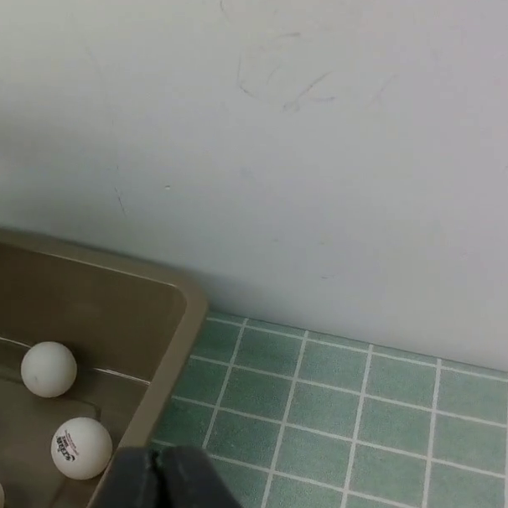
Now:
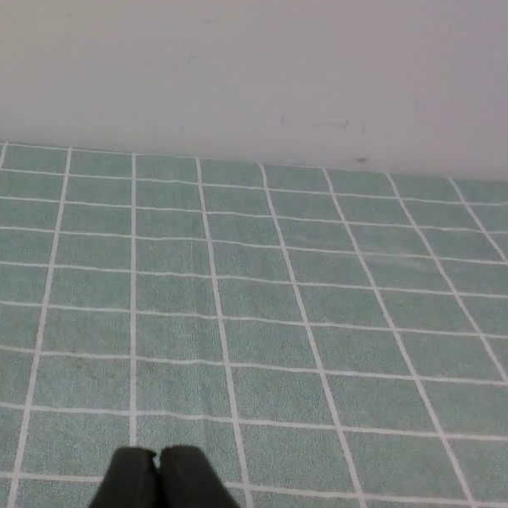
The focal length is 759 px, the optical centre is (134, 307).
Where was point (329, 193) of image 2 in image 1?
out of view
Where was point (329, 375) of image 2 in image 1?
out of view
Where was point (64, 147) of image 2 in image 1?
[431, 361]
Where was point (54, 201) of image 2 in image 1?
[421, 457]
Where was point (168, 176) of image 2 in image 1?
out of view
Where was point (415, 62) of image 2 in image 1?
out of view
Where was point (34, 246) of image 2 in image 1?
out of view
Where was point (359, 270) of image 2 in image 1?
out of view
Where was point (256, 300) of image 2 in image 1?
out of view
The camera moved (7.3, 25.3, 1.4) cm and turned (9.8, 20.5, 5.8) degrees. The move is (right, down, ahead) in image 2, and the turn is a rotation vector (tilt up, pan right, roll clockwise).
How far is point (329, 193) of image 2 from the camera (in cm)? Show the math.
Same point in image 1: out of view, so can't triangulate
Depth by eye ≈ 55.6 cm
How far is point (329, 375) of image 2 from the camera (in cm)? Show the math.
Same point in image 1: out of view, so can't triangulate
Depth by eye ≈ 38.8 cm
